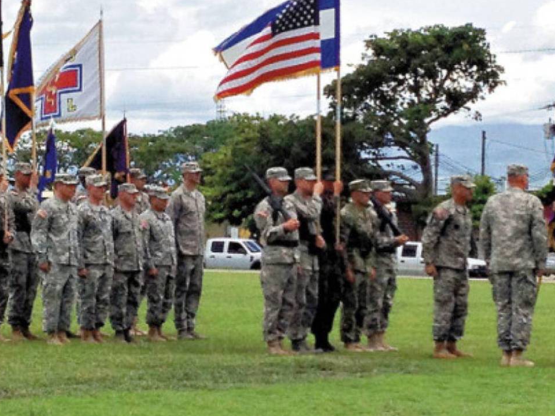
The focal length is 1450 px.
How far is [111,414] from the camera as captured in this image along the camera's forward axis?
9.90 m

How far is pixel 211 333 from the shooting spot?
18.3 meters

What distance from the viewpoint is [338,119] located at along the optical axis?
15.0 m

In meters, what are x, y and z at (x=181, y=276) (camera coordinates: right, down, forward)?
(-1.13, 0.81, 17.25)

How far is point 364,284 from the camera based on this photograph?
51.4ft

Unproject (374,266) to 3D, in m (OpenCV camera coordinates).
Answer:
(1.05, 0.63, 15.68)

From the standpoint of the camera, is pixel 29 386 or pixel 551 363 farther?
pixel 551 363

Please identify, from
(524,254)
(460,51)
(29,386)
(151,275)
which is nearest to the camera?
(29,386)

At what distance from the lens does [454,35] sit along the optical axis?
59.5 meters

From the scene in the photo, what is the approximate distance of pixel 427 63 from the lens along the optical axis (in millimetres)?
58994

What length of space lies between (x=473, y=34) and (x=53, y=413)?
51194mm

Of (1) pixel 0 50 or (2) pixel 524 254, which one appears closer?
(2) pixel 524 254

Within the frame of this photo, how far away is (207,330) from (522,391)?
7.98 m

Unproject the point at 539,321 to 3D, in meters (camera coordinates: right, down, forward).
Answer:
(3.80, 1.65, 21.08)

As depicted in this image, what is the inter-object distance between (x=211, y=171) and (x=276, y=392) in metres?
62.4

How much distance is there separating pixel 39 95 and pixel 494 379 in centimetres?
1061

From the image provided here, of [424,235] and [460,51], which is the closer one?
[424,235]

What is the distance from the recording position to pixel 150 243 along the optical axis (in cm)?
1690

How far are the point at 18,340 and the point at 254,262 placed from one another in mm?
37771

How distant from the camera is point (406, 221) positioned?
6261cm

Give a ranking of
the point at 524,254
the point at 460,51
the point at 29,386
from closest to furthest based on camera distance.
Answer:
the point at 29,386, the point at 524,254, the point at 460,51

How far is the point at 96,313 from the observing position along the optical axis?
1632 centimetres

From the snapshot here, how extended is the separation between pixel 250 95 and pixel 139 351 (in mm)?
3136
